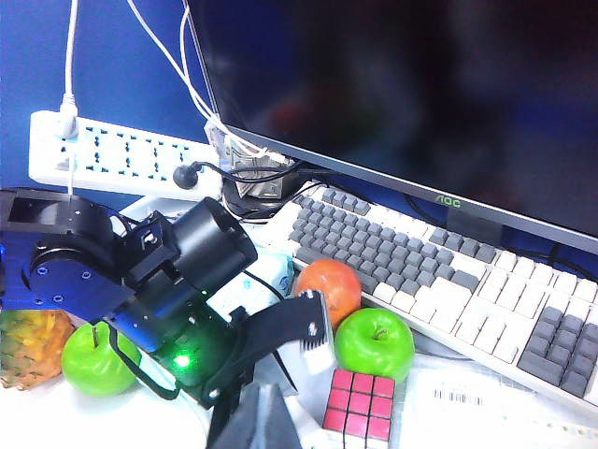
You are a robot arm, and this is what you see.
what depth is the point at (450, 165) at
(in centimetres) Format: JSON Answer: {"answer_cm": 37.1}
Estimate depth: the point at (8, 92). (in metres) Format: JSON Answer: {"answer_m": 0.553}
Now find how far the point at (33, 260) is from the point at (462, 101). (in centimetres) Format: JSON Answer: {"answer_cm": 31.2}
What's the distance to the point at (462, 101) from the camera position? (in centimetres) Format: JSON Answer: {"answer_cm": 33.0}
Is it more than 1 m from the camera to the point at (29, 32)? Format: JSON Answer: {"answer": false}
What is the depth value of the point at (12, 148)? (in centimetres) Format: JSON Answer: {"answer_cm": 58.2}
